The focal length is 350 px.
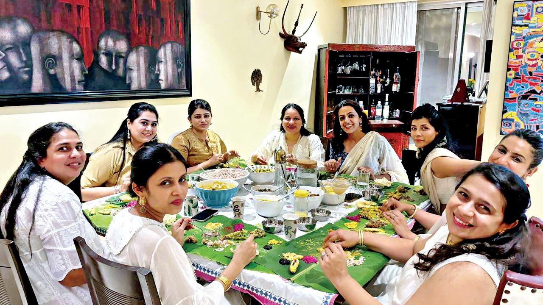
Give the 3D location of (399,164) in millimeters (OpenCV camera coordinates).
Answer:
(1062, 100, 2930)

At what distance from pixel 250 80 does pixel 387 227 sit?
3.43 meters

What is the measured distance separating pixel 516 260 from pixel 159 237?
1.07m

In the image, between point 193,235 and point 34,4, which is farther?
point 34,4

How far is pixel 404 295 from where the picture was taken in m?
1.23

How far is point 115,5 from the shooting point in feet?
10.3

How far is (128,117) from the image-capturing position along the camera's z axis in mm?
2732

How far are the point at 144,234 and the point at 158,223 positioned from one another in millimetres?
102

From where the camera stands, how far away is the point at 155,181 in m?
1.25

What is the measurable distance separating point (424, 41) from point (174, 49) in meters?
4.34

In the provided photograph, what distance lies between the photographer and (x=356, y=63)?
5863 mm

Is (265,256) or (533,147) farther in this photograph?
(533,147)

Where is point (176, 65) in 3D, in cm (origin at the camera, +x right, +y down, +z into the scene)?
(-101, -93, 376)

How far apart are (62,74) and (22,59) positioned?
0.29 m

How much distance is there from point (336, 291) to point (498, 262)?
50cm

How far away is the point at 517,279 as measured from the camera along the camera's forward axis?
0.85 meters

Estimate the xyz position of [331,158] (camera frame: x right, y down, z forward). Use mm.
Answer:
(557, 53, 3275)

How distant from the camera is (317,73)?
603 cm

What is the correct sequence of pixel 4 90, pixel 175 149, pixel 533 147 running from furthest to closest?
pixel 4 90 > pixel 533 147 > pixel 175 149

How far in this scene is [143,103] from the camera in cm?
276

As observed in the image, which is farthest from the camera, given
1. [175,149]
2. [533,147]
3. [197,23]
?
[197,23]

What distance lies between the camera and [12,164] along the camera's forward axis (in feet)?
9.04
